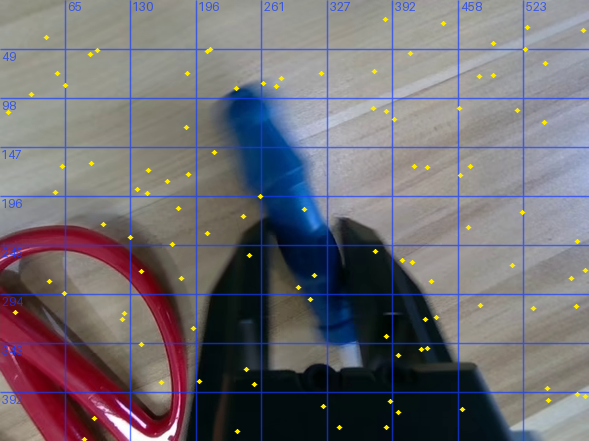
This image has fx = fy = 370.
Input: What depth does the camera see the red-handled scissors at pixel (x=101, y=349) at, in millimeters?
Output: 146
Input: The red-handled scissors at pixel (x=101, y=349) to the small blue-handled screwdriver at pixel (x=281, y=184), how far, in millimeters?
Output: 100
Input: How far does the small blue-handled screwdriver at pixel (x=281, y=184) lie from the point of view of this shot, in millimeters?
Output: 121
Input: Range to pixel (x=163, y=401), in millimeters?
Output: 151
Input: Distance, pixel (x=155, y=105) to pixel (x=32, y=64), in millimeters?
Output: 44
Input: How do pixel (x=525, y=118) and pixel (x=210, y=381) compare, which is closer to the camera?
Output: pixel (x=210, y=381)
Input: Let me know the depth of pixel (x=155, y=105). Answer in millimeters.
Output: 133
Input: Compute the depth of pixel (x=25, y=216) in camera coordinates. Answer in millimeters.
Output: 135
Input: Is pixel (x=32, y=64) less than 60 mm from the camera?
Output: no
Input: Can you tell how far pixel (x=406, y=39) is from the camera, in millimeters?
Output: 139
